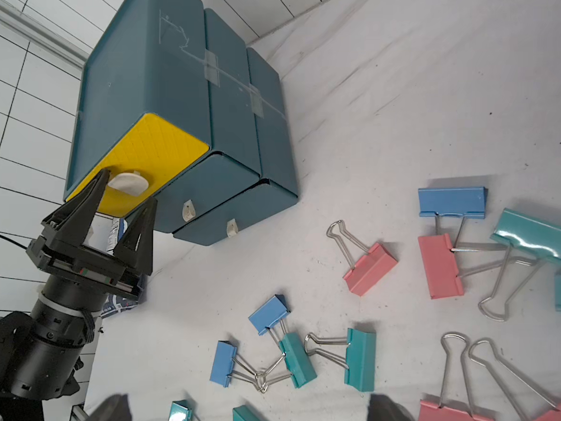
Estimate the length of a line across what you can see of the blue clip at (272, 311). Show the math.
Real span ≈ 4.9 cm
Edge pixels: (255, 327), (284, 302)
Span in pixels = sqrt((284 - 255)^2 + (327 - 302)^2) = 38 px
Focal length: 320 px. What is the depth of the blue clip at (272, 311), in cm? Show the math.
Depth = focal length * real span / span in pixels = 320 * 4.9 / 38 = 41.3 cm
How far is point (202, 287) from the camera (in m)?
0.513
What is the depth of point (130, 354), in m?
0.617
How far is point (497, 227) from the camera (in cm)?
25.5
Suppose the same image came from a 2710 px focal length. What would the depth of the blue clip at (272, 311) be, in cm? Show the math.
Depth = focal length * real span / span in pixels = 2710 * 4.9 / 38 = 349.4 cm
